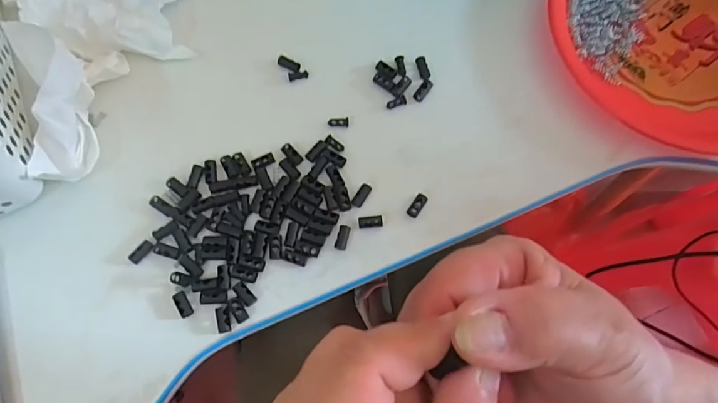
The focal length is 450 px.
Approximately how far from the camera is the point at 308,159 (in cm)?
35.7

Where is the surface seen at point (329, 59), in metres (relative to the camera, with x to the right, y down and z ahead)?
(-0.025, -0.122, 0.389)

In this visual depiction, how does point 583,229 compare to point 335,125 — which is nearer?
point 335,125

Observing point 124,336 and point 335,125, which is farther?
point 335,125

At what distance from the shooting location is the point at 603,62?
0.391m

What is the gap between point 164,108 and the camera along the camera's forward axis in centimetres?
37.7

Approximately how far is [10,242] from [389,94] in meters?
0.313

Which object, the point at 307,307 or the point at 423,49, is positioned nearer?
the point at 307,307

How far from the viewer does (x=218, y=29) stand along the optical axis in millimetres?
400

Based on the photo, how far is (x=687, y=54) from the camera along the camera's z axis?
15.87 inches

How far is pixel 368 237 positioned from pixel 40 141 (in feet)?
0.835

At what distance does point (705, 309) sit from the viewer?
22.17 inches

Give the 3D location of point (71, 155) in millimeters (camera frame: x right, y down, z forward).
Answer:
(-215, -34, 340)

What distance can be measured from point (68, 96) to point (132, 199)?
0.292ft

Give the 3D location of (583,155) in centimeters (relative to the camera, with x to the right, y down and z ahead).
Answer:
(18.3, -3.7, 36.9)

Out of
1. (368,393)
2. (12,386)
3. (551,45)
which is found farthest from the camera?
(551,45)

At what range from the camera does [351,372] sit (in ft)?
0.421

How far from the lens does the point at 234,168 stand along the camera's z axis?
1.162ft

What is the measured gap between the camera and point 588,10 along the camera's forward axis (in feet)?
1.318

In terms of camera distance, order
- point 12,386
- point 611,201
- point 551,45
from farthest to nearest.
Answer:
point 611,201, point 551,45, point 12,386

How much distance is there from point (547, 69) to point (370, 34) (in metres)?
0.152

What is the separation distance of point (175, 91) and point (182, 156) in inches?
2.54

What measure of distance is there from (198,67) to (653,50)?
39.9 cm
